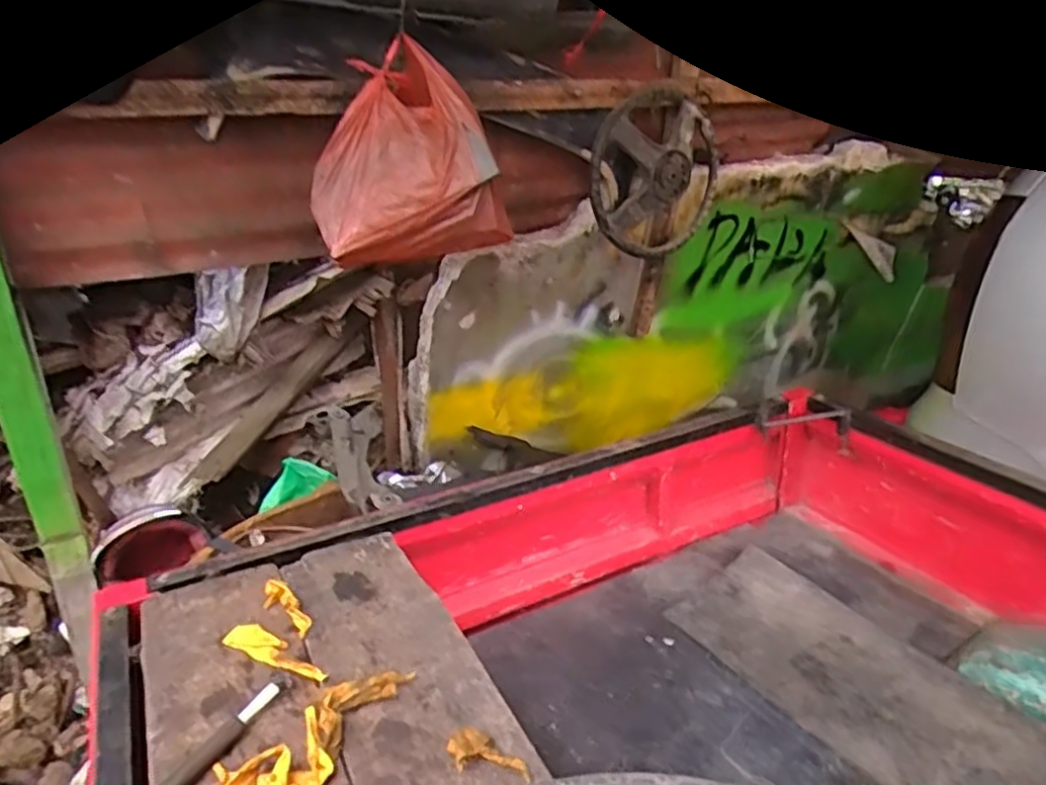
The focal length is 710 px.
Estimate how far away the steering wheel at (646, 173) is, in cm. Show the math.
Endpoints: (656, 85), (656, 259)
Physical size ≈ 41.4 cm
Apparent size = 259 - 85 = 174 px
Depth = focal length * physical size / apparent size = 710 * 41.4 / 174 = 168.9 cm
